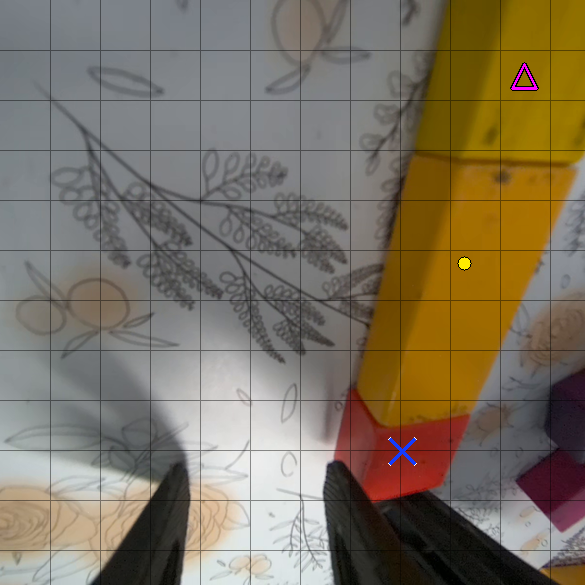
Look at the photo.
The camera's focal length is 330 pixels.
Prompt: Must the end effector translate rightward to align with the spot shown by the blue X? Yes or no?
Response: Yes

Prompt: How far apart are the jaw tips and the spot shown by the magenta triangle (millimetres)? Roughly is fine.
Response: 103

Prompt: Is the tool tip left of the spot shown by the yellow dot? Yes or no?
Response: Yes

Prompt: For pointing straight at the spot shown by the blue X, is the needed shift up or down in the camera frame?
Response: up

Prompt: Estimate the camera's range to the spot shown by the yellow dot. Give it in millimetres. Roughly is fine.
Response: 66

